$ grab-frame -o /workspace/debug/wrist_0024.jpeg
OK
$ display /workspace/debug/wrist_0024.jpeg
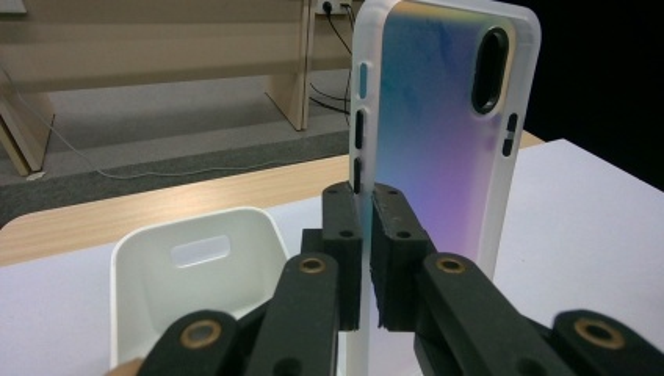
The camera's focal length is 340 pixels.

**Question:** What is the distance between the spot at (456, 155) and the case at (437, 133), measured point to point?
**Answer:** 1.6 cm

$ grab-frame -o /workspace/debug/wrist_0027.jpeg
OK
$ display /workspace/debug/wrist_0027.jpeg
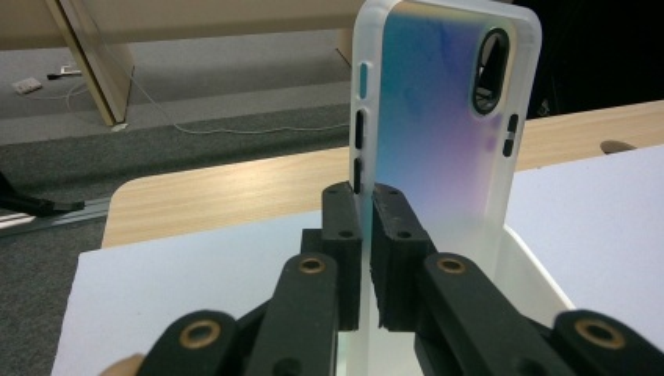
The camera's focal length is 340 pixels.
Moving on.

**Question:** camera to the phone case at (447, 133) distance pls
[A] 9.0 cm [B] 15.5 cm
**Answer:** [B] 15.5 cm

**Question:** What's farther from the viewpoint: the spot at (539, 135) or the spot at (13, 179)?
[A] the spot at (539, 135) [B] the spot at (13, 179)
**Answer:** [B] the spot at (13, 179)

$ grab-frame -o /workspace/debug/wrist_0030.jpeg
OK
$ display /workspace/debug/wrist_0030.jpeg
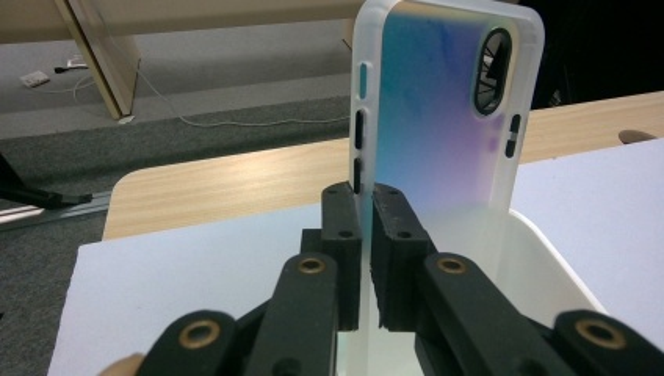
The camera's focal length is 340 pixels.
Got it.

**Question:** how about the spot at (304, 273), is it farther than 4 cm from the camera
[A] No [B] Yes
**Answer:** [B] Yes

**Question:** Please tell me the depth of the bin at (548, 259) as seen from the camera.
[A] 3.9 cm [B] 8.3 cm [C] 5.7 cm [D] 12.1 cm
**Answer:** [D] 12.1 cm

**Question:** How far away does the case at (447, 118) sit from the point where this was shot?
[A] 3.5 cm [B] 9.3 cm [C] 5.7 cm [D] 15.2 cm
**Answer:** [D] 15.2 cm

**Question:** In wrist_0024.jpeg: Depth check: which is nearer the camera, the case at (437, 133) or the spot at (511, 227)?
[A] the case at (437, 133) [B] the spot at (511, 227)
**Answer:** [A] the case at (437, 133)

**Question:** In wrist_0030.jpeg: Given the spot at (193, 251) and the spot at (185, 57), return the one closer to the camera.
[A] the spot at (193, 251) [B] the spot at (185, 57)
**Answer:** [A] the spot at (193, 251)

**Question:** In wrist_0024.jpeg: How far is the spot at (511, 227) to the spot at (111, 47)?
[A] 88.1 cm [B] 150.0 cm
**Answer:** [B] 150.0 cm

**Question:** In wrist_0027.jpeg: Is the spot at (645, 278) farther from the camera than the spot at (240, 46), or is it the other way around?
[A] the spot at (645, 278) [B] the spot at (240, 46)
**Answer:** [B] the spot at (240, 46)

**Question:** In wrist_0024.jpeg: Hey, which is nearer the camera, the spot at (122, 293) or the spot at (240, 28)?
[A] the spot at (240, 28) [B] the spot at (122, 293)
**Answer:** [B] the spot at (122, 293)

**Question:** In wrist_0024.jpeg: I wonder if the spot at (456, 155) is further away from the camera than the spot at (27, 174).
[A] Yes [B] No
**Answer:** [B] No

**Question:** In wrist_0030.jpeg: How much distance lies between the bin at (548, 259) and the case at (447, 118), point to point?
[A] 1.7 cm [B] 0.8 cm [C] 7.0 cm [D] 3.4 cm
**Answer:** [C] 7.0 cm

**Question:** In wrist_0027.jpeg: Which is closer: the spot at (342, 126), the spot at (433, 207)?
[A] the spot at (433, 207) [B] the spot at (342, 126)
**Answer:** [A] the spot at (433, 207)

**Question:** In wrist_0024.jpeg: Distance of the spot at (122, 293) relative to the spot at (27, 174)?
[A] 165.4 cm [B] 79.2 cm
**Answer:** [A] 165.4 cm

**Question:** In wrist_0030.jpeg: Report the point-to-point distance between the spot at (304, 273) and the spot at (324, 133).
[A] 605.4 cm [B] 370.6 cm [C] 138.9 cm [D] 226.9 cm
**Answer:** [C] 138.9 cm

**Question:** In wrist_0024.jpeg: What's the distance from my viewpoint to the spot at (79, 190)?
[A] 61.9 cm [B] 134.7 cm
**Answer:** [B] 134.7 cm

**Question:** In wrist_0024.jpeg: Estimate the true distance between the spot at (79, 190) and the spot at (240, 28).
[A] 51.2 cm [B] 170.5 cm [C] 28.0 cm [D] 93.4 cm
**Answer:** [D] 93.4 cm

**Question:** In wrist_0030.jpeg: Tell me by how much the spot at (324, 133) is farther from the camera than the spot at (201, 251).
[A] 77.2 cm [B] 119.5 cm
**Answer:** [B] 119.5 cm

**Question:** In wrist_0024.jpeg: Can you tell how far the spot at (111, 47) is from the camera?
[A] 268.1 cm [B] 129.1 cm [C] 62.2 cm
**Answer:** [B] 129.1 cm

